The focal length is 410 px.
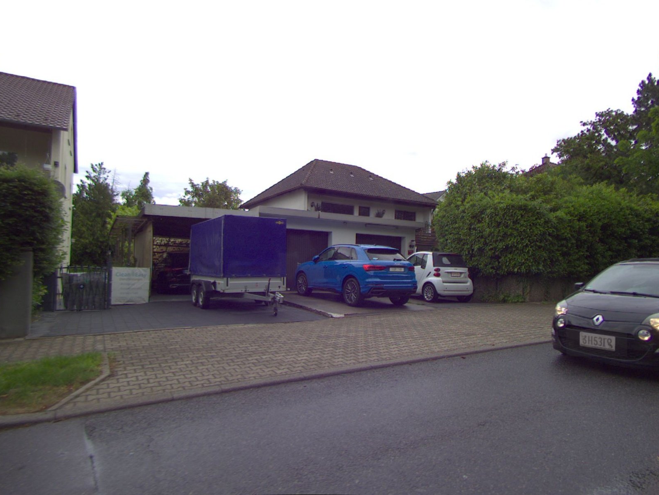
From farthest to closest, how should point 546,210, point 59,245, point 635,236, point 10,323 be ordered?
point 635,236
point 546,210
point 59,245
point 10,323

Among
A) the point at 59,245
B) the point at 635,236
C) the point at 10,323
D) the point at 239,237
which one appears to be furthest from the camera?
the point at 635,236

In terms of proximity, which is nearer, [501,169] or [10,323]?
[10,323]

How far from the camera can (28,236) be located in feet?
20.4

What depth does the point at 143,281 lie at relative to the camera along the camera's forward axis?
11.6 m

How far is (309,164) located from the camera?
94.5 ft

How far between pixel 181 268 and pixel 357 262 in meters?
6.17

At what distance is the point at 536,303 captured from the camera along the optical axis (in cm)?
1141

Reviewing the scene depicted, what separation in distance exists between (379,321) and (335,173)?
21.9 meters

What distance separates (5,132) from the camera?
14705 millimetres

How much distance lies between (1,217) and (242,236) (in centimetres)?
453

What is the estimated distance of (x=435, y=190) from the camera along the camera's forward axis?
169ft

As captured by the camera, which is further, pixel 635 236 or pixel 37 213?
pixel 635 236

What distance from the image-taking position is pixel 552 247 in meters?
12.9

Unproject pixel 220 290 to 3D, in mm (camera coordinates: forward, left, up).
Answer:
(10077, 2731, -1027)

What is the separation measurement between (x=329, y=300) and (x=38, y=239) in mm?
6606

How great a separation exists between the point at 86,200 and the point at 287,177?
22.5 m

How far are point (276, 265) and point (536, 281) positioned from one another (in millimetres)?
8421

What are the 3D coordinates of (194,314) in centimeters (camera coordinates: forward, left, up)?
(833, 282, -134)

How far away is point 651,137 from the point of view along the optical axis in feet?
46.8

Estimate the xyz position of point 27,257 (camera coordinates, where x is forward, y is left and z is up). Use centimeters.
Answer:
(615, 473, -15)

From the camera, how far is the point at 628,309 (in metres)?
5.93
